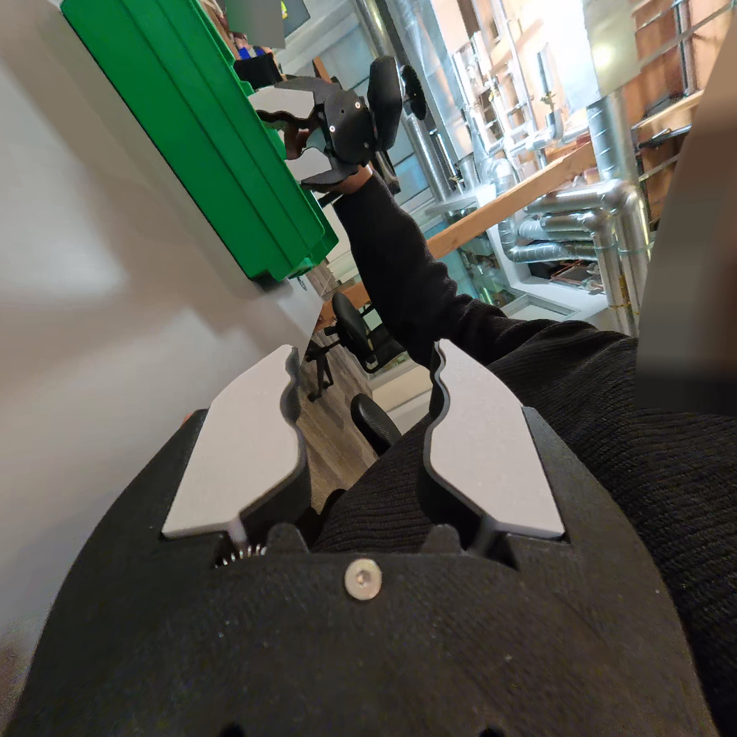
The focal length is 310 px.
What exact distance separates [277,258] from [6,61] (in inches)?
7.87

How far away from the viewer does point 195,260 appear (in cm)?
26.0

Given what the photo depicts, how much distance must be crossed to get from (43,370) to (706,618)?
31.3cm

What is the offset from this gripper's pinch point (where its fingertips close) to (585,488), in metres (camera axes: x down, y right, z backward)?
(0.036, 0.049, 0.076)

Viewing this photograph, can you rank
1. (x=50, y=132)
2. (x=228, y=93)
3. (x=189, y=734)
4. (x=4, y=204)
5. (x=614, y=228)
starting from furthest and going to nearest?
(x=614, y=228), (x=228, y=93), (x=50, y=132), (x=4, y=204), (x=189, y=734)

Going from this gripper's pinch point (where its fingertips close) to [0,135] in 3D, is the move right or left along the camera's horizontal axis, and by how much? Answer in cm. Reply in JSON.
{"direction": "left", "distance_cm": 17.9}

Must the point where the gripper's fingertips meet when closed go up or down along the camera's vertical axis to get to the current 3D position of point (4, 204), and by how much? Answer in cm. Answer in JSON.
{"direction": "up", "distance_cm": 6.1}

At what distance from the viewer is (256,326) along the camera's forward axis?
0.989 ft

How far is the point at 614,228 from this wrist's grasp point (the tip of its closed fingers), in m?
2.95

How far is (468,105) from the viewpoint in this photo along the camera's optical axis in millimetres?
3751

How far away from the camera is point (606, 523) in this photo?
61 millimetres

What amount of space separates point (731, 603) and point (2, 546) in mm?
291

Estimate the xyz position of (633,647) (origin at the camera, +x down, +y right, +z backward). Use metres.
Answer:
(0.041, 0.039, -0.045)

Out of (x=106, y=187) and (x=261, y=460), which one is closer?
(x=261, y=460)

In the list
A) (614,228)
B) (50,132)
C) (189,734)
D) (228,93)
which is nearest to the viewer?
(189,734)

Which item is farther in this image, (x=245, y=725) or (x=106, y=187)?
(x=106, y=187)

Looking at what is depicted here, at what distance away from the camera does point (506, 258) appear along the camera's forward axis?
164.87 inches

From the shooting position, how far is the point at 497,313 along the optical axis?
47.0cm

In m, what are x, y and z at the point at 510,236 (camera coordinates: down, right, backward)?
(-1.637, 1.761, -3.829)

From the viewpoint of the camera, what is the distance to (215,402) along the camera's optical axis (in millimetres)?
93

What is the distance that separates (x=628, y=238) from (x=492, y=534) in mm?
2924

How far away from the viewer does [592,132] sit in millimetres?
2194

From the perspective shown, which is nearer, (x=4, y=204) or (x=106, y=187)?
(x=4, y=204)

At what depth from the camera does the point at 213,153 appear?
299mm

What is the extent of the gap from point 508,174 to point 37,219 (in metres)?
4.41

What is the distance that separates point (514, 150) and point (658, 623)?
441.1cm

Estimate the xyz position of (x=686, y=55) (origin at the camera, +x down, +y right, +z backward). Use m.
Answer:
(-2.152, 2.181, -2.123)
